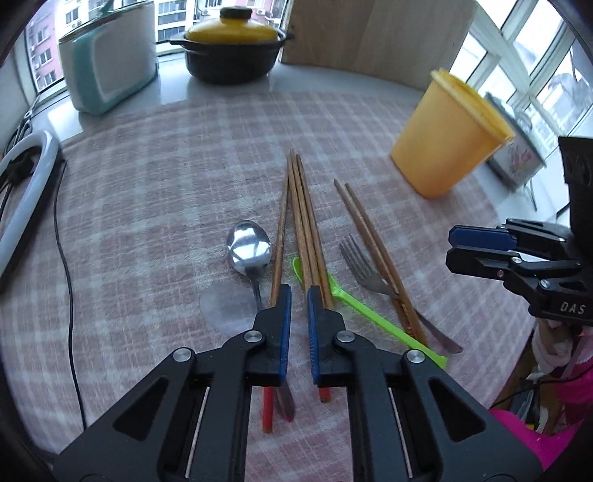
Let me know the depth of point (180, 109). (in centimetres) Digits only. 24
Please tell me the depth of point (445, 280) as seen from the camera. (in centimetres) Digits only. 22
Report the depth value at point (105, 250). (in centimetres) Digits only. 14
